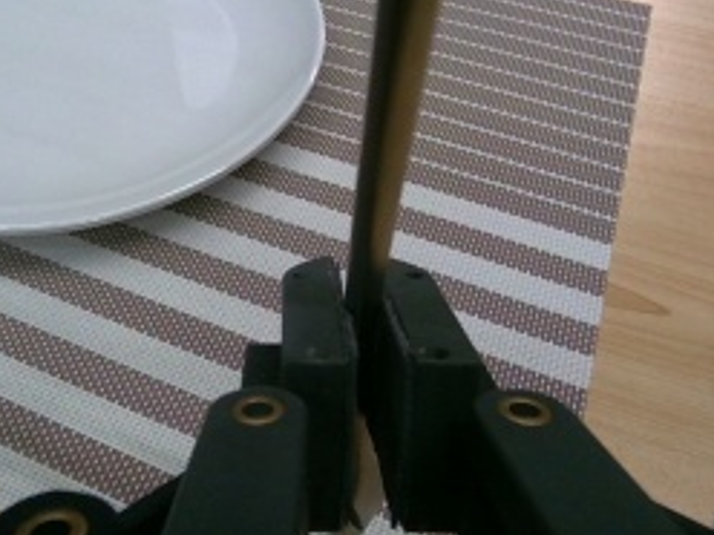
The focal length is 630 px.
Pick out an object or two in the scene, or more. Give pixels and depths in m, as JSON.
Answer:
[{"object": "white plate", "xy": [50, 73], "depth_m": 0.240}, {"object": "striped placemat", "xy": [496, 191], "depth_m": 0.228}]

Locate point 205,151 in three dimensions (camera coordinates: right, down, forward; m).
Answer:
(-0.052, -0.040, 0.210)

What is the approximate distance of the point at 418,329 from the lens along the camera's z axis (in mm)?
83

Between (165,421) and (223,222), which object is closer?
(165,421)

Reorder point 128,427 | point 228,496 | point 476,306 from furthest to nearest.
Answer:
1. point 476,306
2. point 128,427
3. point 228,496

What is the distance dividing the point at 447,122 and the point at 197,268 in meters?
0.11

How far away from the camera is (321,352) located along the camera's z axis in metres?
0.08

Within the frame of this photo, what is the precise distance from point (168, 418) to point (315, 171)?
0.336ft

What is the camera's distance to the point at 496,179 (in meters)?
0.23

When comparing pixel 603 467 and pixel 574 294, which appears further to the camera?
pixel 574 294

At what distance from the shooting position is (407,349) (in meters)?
0.08

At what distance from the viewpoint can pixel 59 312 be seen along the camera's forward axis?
0.18 metres

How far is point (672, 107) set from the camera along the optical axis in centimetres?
26.2

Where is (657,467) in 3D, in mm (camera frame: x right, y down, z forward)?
(81, 54, 176)

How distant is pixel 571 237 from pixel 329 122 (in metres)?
0.10

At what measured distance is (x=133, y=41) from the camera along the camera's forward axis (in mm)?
255

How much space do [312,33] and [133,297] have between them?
0.13 meters

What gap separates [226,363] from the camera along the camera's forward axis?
0.18 meters
